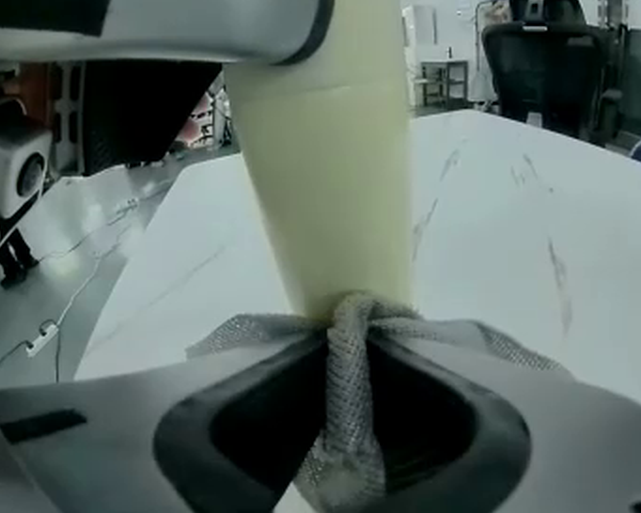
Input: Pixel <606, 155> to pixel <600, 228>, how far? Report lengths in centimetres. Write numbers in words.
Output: twenty-three centimetres
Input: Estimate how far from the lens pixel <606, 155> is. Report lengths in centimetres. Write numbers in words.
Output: twenty-nine centimetres
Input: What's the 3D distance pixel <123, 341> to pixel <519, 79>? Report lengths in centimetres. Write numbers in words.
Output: one hundred thirty-seven centimetres
